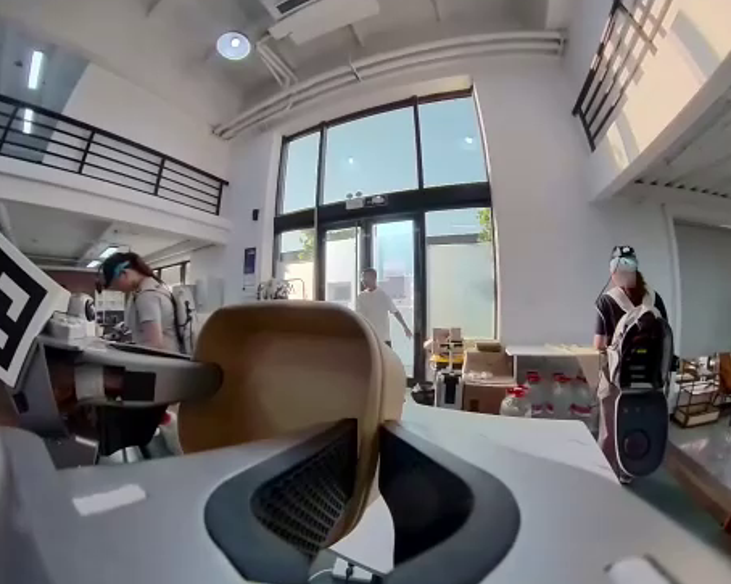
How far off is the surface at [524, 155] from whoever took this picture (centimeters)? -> about 239.2 cm
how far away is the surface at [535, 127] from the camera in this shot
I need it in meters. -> about 2.311 m
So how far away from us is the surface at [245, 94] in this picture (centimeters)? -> about 416.2 cm
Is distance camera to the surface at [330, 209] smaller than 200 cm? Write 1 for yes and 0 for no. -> 0
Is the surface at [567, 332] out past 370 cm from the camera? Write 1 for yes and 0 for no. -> 0
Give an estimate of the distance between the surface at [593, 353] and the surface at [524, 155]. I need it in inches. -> about 91.2 in
